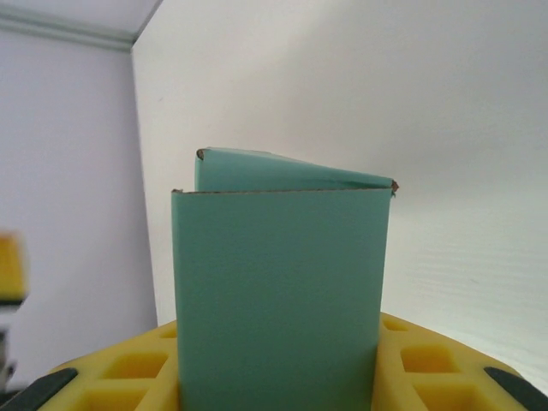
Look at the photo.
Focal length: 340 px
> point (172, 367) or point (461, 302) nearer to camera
Between point (172, 367) and point (461, 302), the one more in the foreground is point (172, 367).
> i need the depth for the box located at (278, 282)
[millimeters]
The distance from the camera to the box located at (278, 282) comes out to 63 mm.
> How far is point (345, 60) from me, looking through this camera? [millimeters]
The camera depth at point (345, 60) is 263 mm.
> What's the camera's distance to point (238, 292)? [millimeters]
Point (238, 292) appears at a camera distance of 62 mm.
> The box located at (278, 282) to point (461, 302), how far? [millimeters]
The distance of the box located at (278, 282) from point (461, 302) is about 190 mm.
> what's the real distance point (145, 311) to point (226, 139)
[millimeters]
From point (145, 311) to point (226, 139) it is 479 mm.
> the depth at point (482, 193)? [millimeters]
From the lens, point (482, 193) is about 192 mm away.
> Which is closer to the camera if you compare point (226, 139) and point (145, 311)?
From the camera's viewpoint, the closer of point (226, 139) and point (145, 311) is point (226, 139).
